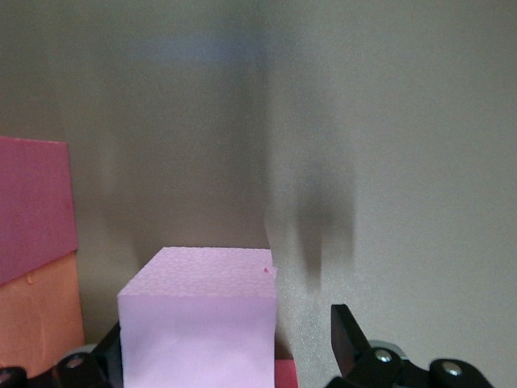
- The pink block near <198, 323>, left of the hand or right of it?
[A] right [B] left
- B
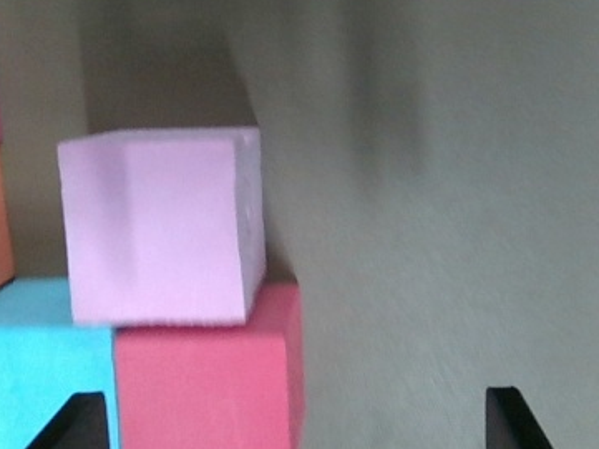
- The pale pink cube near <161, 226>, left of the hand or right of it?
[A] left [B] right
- A
